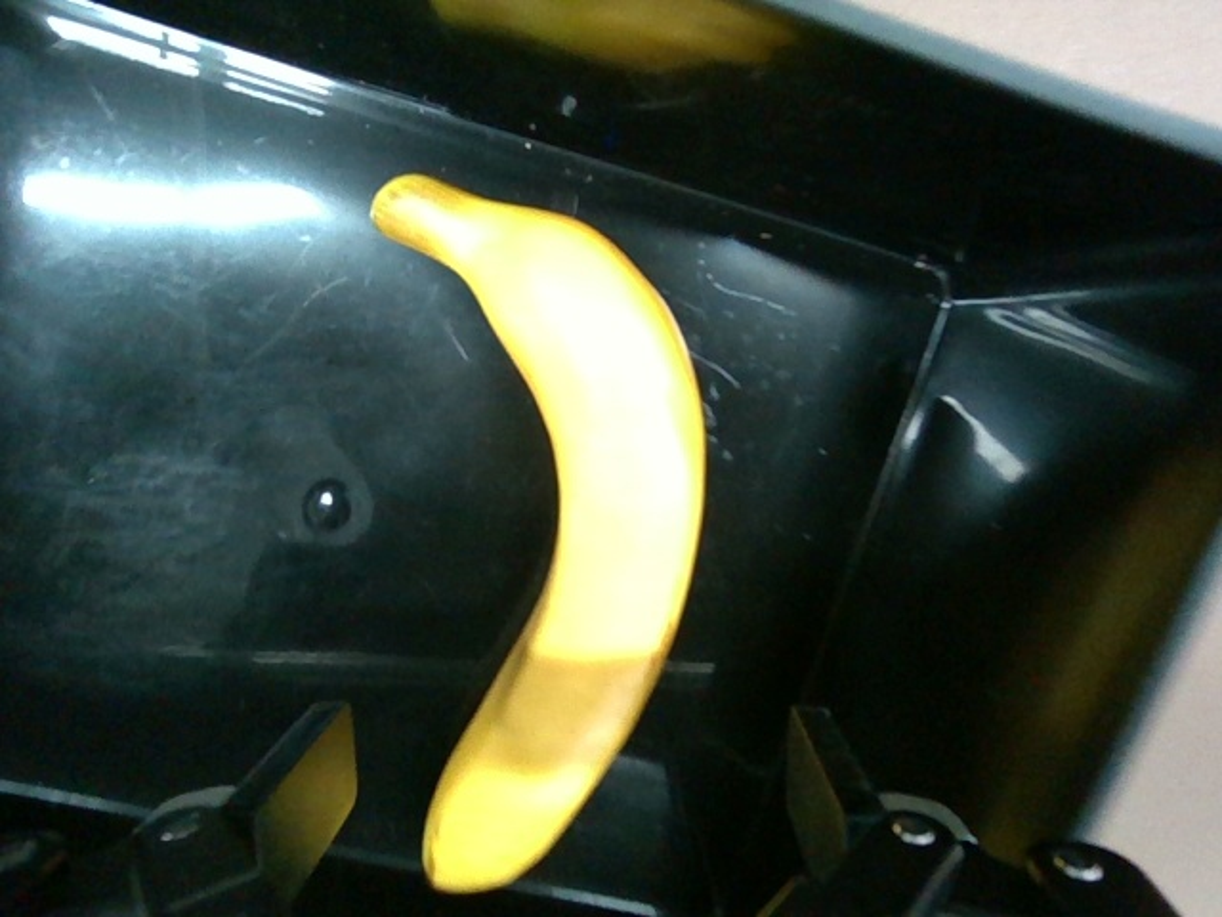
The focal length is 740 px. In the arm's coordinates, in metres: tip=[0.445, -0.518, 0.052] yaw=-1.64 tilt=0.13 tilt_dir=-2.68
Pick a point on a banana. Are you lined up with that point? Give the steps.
Banana: at (590, 553)
Going straight down, the gripper lands at: (570, 717)
Error right in the picture ≈ 0.006 m
Error up in the picture ≈ 0.041 m
Picture right, in the arm's axes = (cos(yaw), sin(yaw)) = (cos(-1.64), sin(-1.64)) = (-0.069, -0.998)
Picture up, in the arm's axes = (-sin(yaw), cos(yaw)) = (0.998, -0.069)
Move = error right × picture right + error up × picture up = 0.006 × (-0.069, -0.998) + 0.041 × (0.998, -0.069) = (0.041, -0.009) m
Target = tip + move = (0.445, -0.518) + (0.041, -0.009) = (0.486, -0.527) m
Distance to move = √(0.041² + (-0.009)²) = 0.042 m
Lined up (within 0.02 m)? 0.042 ≥ 0.02, so no
